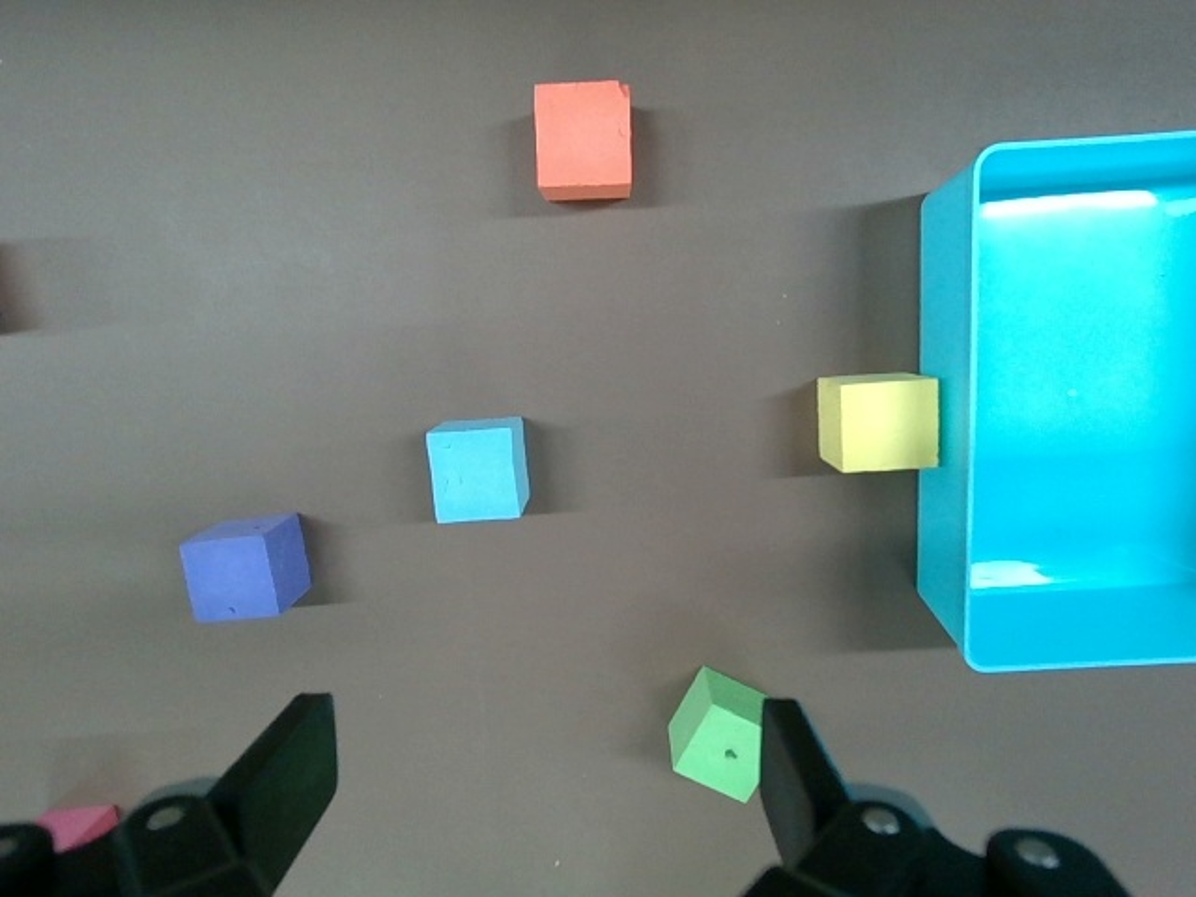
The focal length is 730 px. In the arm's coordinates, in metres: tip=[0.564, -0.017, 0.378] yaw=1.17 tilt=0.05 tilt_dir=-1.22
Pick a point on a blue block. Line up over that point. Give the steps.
Blue block: at (247, 570)
Where the gripper would land: (601, 454)
Offset right in the image ≈ -0.247 m
Offset up in the image ≈ -0.072 m
Image right, in the arm's axes = (cos(yaw), sin(yaw)) = (cos(1.17), sin(1.17)) = (0.390, 0.921)
Image up, in the arm's axes = (-sin(yaw), cos(yaw)) = (-0.921, 0.390)
Move = offset right × image right + offset up × image up = -0.247 × (0.390, 0.921) + (-0.072) × (-0.921, 0.390) = (-0.030, -0.256) m
Goal = tip + move = (0.564, -0.017) + (-0.030, -0.256) = (0.534, -0.273) m
Distance to move = √((-0.030)² + (-0.256)²) = 0.258 m
Lined up already (within 0.02 m)? 0.258 ≥ 0.02, so no
